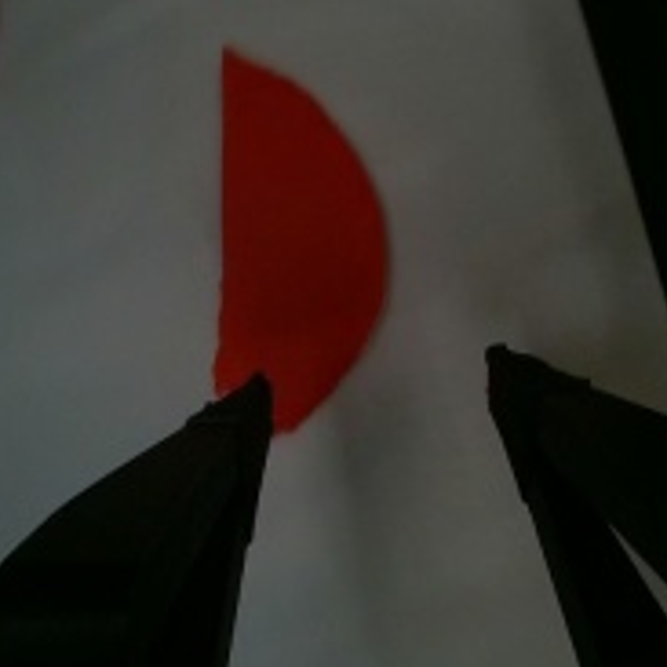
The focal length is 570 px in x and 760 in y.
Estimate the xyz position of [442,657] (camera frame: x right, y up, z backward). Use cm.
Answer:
(3.9, -8.6, -20.4)

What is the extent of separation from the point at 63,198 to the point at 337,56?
95mm

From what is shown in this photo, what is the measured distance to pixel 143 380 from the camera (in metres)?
0.197

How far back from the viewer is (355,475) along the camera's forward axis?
0.198 metres

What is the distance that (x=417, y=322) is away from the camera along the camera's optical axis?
0.189 metres

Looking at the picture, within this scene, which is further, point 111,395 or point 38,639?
point 111,395

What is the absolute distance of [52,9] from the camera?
180 mm

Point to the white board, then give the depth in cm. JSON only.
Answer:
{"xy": [523, 154], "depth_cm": 18.0}

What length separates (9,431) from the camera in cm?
20.2

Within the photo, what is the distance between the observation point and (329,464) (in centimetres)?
19.8

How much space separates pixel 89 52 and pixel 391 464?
5.54 inches

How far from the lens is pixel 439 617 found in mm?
203

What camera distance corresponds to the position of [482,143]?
18.0cm

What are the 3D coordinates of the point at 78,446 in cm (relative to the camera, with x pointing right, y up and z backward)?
(-8.7, -2.9, -20.2)

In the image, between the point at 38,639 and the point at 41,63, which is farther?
the point at 41,63

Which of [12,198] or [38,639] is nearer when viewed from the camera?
[38,639]

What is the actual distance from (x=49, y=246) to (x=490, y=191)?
0.476 ft

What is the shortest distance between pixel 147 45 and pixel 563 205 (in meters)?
0.140
